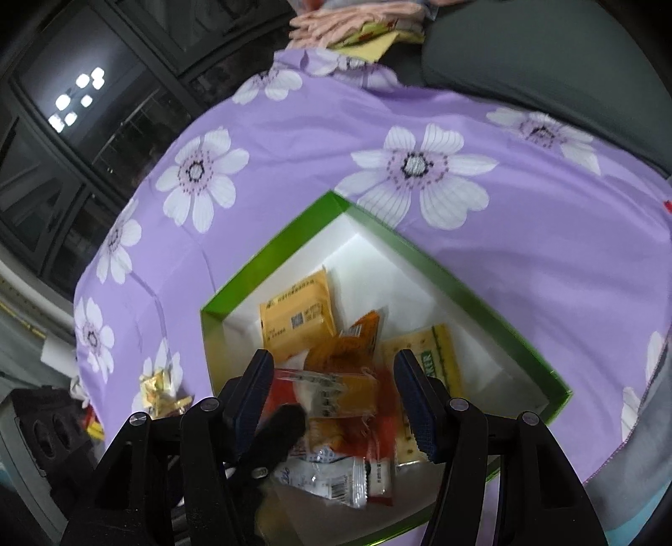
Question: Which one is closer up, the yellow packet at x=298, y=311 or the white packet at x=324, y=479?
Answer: The white packet.

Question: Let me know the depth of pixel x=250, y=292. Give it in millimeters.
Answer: Around 287 mm.

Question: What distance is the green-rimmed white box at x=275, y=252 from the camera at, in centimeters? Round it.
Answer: Around 27 cm.

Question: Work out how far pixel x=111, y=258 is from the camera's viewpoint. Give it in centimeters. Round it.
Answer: Around 49 cm.

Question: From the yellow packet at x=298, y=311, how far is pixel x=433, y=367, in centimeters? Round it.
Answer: Around 14 cm.

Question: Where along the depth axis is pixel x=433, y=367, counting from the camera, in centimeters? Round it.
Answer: Around 17 cm.

